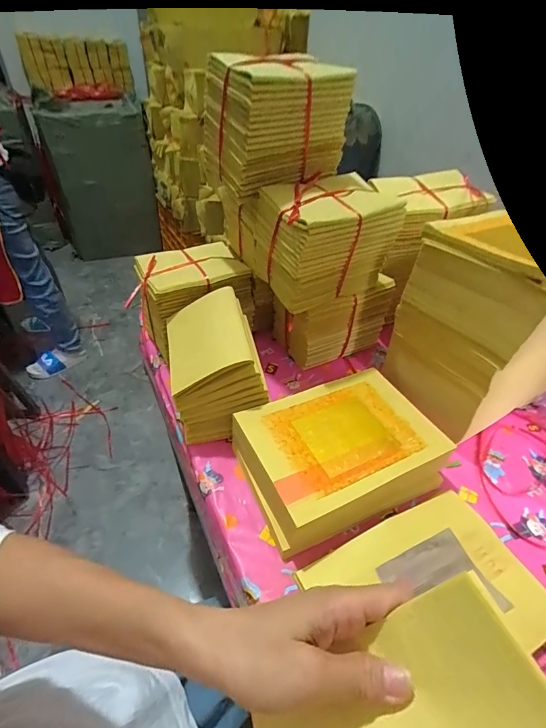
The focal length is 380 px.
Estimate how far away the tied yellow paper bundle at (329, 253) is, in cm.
54.5
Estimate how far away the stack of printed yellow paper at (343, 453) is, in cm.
48.4
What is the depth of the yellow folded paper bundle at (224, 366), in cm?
54.1
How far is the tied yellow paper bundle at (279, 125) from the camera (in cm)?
50.5
